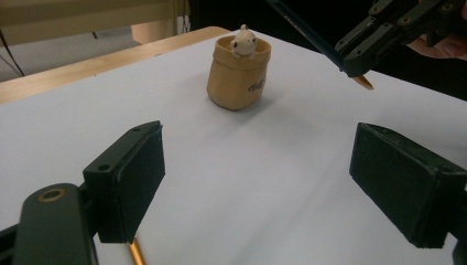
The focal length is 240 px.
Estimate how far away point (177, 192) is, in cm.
21.3
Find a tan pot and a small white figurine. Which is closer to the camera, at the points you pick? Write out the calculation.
Tan pot: at (237, 74), depth ≈ 29.0 cm
Small white figurine: at (242, 43), depth ≈ 26.2 cm
Compare the depths: 26.2 < 29.0
Answer: small white figurine
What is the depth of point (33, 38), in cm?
120.1
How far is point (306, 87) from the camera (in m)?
0.396
